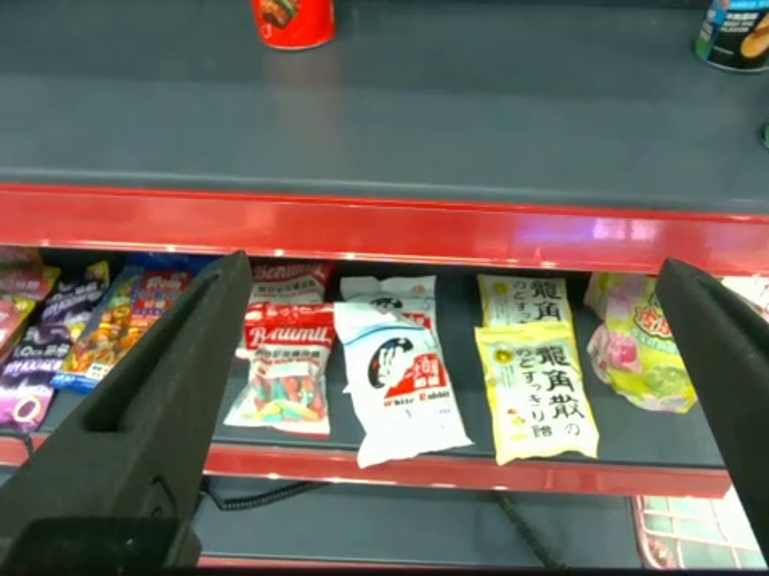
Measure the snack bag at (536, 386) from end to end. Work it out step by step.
Actual size: about 16.5 cm
Edge pixels: (526, 324), (548, 456)
Size in the image = sqrt((548 - 526)^2 + (456 - 324)^2) = 134 px
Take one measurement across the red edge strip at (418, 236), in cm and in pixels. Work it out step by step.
Actual size: about 3.6 cm
Edge pixels: (417, 261), (420, 201)
Size in the image = sqrt((420 - 417)^2 + (261 - 201)^2) = 60 px
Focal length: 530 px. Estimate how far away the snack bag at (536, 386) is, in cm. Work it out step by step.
Depth = focal length * actual size / size in the image = 530 * 16.5 / 134 = 65.3 cm
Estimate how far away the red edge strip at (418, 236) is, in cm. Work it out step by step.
Depth = focal length * actual size / size in the image = 530 * 3.6 / 60 = 31.8 cm
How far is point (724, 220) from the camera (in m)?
0.309
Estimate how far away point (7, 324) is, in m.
0.672
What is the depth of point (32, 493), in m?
0.070
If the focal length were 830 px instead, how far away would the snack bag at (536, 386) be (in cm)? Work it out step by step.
Depth = focal length * actual size / size in the image = 830 * 16.5 / 134 = 102.2 cm
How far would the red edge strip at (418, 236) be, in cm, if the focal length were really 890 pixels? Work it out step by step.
Depth = focal length * actual size / size in the image = 890 * 3.6 / 60 = 53.4 cm
